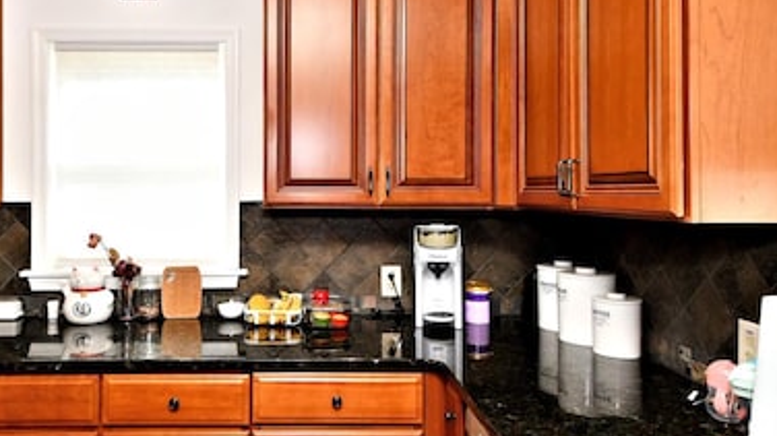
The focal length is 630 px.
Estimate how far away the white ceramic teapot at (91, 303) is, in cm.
233.4
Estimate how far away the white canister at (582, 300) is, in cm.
203.7
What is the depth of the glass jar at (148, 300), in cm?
240.6
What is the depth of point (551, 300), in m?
2.25
